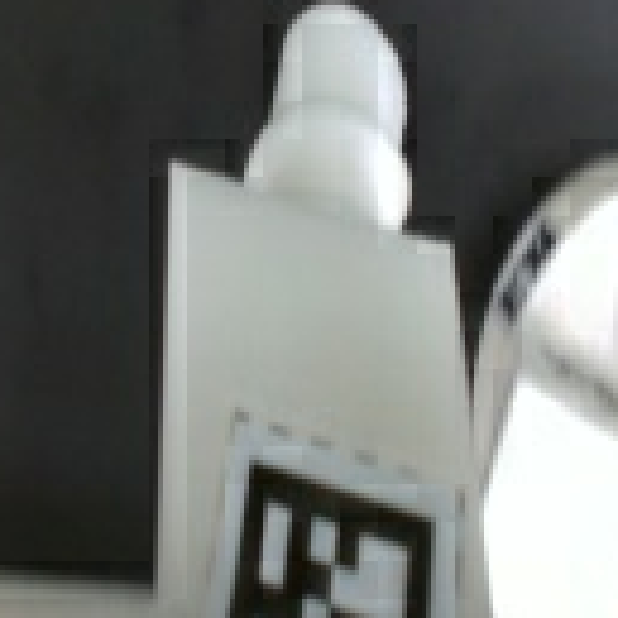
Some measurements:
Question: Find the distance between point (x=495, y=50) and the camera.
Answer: About 10.0 inches from the camera.

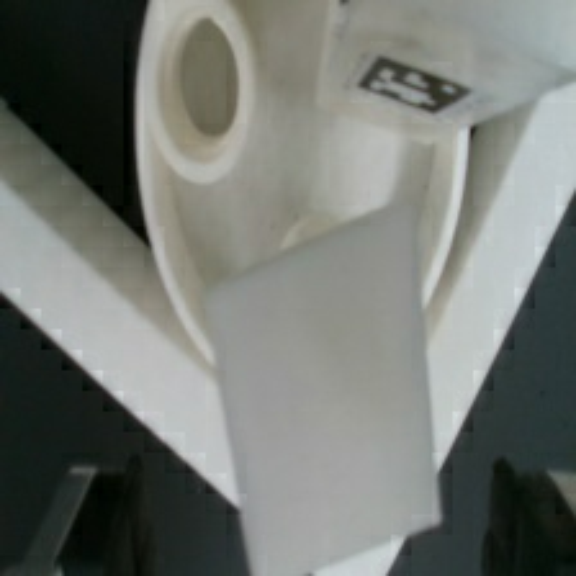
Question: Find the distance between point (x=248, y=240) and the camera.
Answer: About 5.9 inches from the camera.

